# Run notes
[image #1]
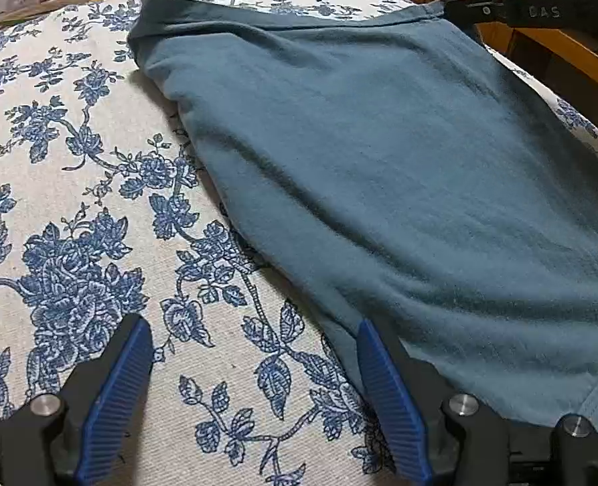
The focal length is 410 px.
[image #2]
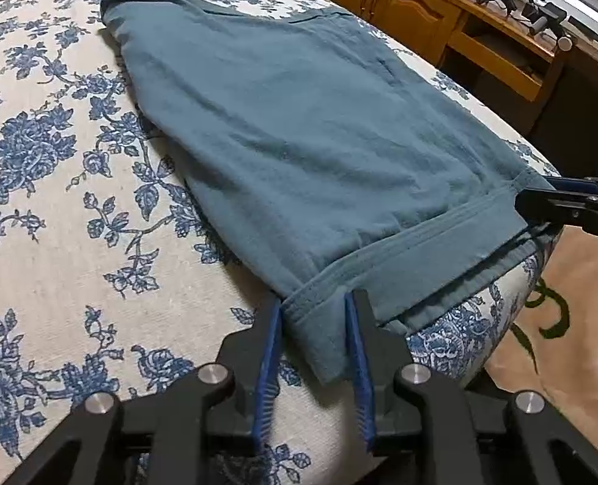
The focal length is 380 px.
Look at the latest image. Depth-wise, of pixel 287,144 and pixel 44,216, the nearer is pixel 44,216.
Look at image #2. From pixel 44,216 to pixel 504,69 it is 126.7 cm.
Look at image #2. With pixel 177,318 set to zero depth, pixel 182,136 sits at 3.6 cm.
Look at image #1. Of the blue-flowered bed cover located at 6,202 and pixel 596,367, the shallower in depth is pixel 596,367.
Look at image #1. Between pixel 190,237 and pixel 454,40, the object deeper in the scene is pixel 454,40.
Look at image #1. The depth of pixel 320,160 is 16.1 cm.
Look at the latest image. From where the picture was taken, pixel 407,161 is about 18.9 cm away.
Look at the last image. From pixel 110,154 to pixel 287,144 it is 8.4 cm.
